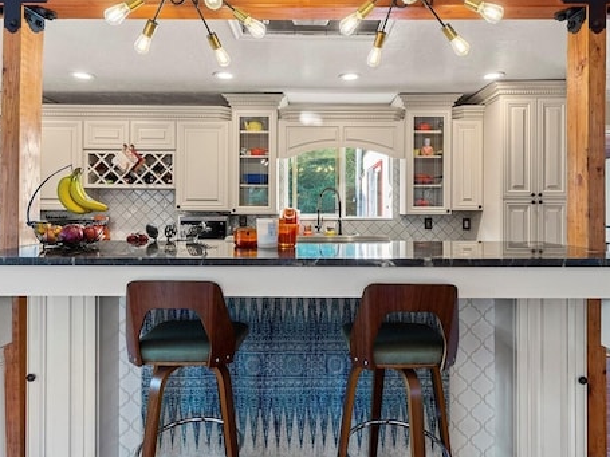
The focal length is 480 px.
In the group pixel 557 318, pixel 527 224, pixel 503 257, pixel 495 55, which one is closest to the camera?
pixel 503 257

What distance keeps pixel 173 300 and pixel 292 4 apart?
1468 mm

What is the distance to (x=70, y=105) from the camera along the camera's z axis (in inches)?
183

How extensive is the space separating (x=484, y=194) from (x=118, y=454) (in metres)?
3.78

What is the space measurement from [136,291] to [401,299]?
90 cm

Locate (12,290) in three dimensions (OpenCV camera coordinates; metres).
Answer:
(-1.07, 0.22, 1.76)

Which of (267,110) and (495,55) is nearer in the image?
(495,55)

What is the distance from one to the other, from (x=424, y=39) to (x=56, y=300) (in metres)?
2.64

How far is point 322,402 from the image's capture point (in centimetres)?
227

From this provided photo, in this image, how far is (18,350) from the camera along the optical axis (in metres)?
2.03

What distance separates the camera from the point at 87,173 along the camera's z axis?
4.64 meters

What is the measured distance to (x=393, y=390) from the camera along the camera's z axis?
2278mm

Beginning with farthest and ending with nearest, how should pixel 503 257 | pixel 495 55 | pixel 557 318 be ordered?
pixel 495 55 > pixel 557 318 > pixel 503 257

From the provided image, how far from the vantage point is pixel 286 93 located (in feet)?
15.2

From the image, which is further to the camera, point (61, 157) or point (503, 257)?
point (61, 157)

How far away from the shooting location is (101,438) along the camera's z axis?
84.0 inches

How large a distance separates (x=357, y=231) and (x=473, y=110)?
1.66 metres

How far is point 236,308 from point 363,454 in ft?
3.00

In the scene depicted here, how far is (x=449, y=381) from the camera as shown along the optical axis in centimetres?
225

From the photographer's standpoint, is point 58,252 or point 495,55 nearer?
point 58,252

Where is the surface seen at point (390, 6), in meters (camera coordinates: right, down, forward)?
(0.38, -0.98, 2.05)

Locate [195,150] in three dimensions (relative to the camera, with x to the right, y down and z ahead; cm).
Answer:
(-108, -77, 467)

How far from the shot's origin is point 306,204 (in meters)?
5.12
